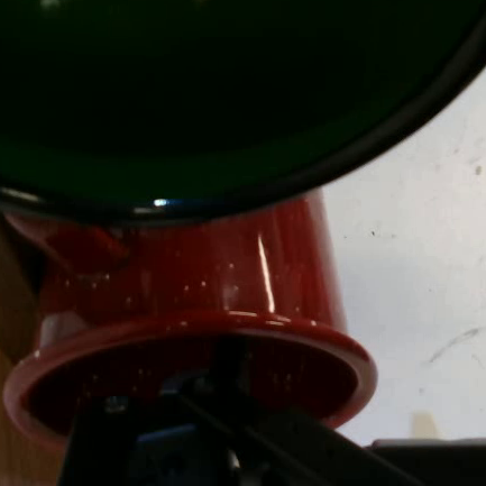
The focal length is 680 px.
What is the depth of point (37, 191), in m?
0.095
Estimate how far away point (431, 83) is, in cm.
8.6
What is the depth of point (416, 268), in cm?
30.7
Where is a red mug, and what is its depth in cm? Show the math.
Position in the image: (140, 301)
Edges: (38, 331), (341, 309)
Apparent size = √((341 - 38)² + (331 - 309)²) = 304 px
Actual size ≈ 7.5 cm
Depth = focal length × actual size / apparent size = 680 × 7.5 / 304 = 16.8 cm
